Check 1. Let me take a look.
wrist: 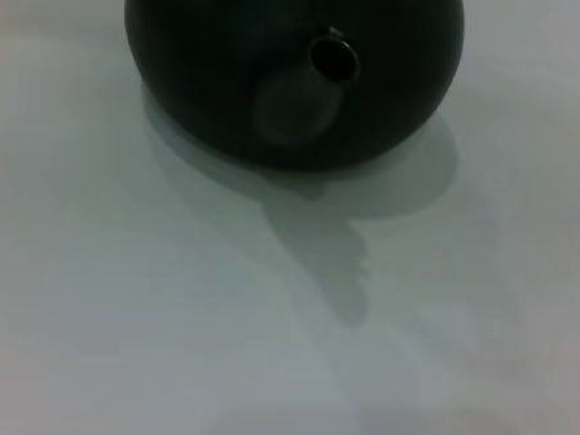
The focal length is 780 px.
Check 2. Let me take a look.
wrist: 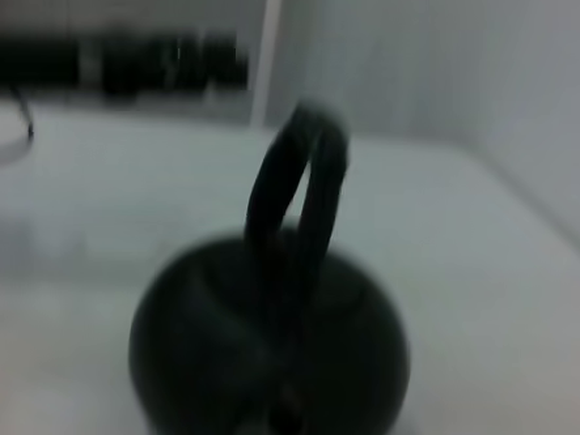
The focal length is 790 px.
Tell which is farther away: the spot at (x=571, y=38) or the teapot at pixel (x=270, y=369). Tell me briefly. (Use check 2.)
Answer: The spot at (x=571, y=38), by depth.
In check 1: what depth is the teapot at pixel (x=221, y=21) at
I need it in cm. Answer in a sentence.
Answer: It's 25.3 centimeters away.
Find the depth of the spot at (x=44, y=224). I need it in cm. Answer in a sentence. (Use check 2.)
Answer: I'd say 52.5 centimeters.
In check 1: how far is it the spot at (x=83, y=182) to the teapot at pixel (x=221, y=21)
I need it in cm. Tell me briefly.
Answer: Roughly 7.3 centimeters.
